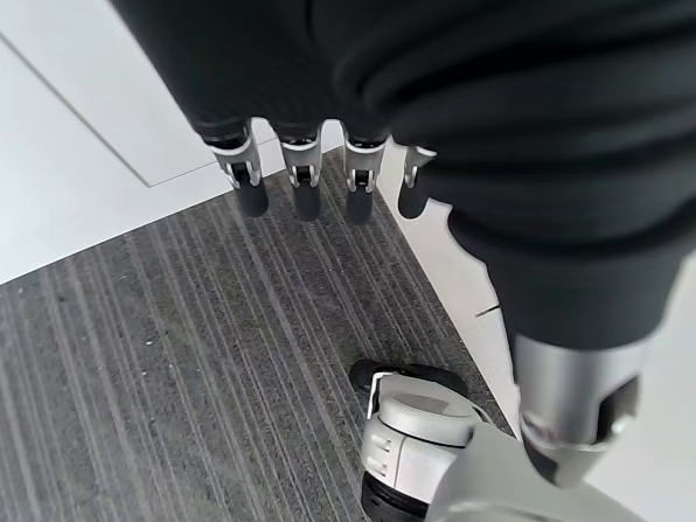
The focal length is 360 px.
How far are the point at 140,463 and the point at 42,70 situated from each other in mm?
559

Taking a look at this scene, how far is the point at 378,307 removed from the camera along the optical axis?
638 mm

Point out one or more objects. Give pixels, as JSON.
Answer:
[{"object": "striped floor", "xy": [157, 391]}]

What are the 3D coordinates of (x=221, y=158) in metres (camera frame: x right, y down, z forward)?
(-0.051, -0.042, 0.156)

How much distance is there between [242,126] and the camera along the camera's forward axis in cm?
13.1

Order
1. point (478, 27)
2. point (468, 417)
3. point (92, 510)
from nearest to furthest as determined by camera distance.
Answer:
1. point (478, 27)
2. point (468, 417)
3. point (92, 510)

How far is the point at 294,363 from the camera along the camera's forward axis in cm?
62.0

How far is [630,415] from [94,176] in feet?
2.236

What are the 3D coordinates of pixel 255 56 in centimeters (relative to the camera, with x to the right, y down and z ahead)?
(-1.6, -3.6, 6.8)

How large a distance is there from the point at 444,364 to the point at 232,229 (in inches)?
17.82

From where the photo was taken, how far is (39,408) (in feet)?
2.057

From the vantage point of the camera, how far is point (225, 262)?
680mm

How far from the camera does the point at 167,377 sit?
2.058 feet

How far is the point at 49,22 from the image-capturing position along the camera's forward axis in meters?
0.386

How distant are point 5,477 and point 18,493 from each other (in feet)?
0.118

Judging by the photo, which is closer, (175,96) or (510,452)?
(175,96)

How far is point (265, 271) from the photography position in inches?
26.41

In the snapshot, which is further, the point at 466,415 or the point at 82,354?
the point at 82,354
